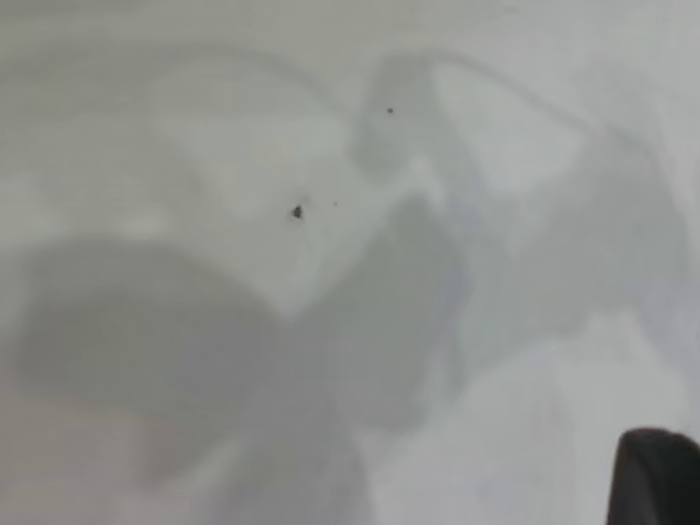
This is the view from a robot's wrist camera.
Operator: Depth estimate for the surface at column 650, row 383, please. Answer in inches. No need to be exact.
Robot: 19 in
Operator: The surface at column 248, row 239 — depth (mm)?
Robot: 348 mm
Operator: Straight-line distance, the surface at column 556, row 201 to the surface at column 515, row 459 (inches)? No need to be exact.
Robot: 4 in
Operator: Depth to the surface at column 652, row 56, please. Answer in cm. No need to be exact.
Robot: 54 cm
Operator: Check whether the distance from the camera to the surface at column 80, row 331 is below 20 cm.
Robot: Nope
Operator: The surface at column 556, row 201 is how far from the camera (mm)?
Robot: 467 mm
